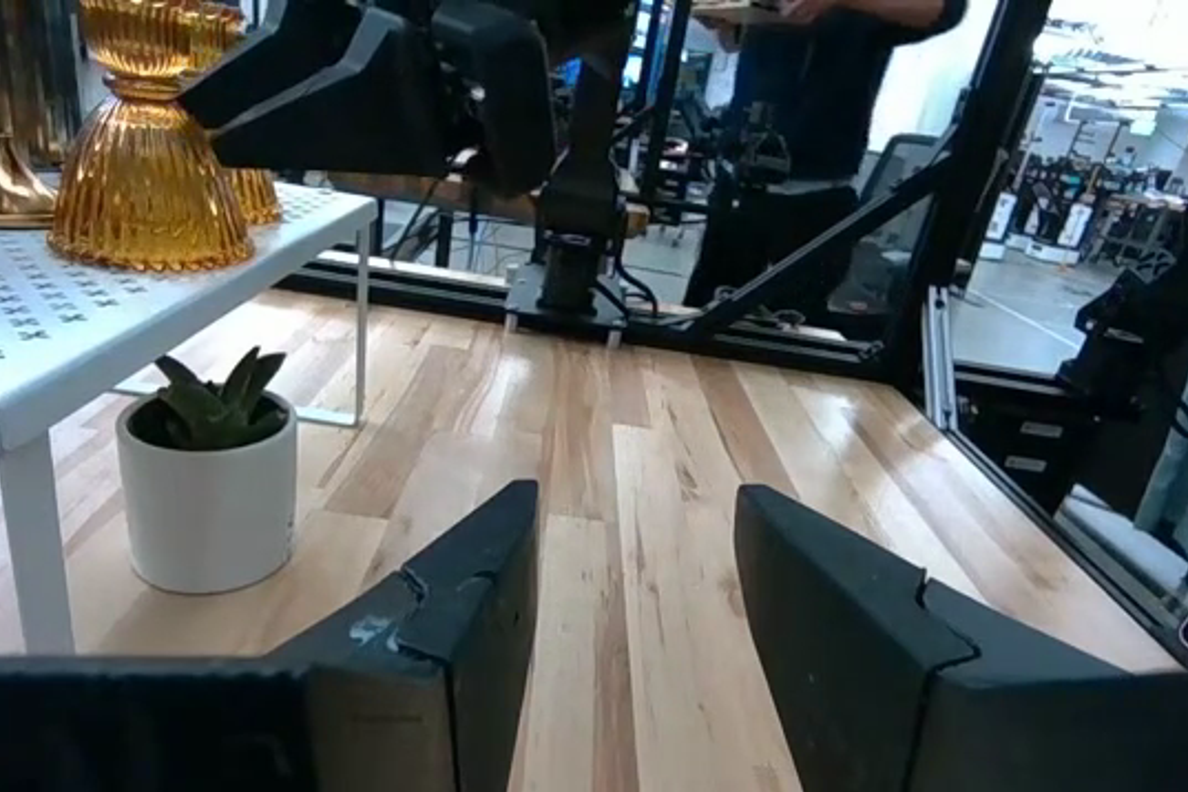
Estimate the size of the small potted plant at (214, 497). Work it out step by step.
True size ≈ 10.0 cm
Edges: (201, 379), (225, 592)
Apparent size = √((225 − 201)² + (592 − 379)²) = 214 px
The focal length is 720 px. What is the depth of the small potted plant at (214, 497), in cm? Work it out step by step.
Depth = focal length × true size ÷ apparent size = 720 × 10.0 ÷ 214 = 33.6 cm
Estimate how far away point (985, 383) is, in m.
0.817
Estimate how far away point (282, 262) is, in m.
0.316
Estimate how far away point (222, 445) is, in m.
0.329
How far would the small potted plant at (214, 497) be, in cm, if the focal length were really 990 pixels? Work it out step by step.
Depth = focal length × true size ÷ apparent size = 990 × 10.0 ÷ 214 = 46.3 cm
